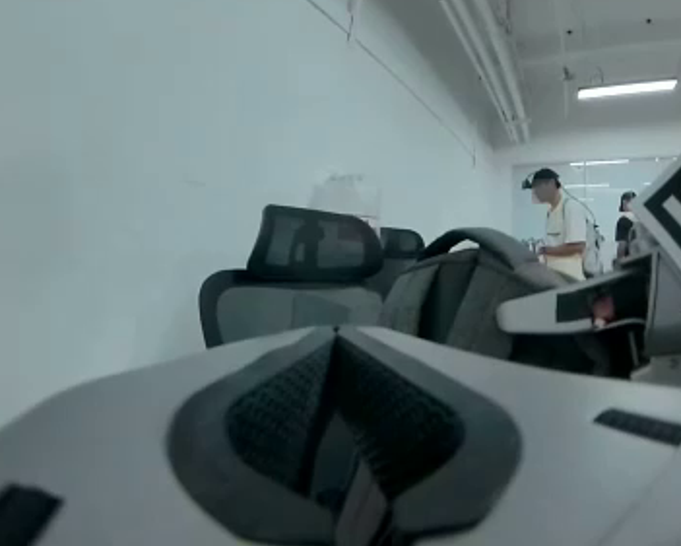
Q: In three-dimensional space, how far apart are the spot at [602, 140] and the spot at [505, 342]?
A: Around 4.48 m
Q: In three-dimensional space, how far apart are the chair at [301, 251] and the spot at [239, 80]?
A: Around 0.64 m
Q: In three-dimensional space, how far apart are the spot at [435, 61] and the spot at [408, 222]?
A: Around 1.47 m
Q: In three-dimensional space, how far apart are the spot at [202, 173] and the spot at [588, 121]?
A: Around 4.53 m
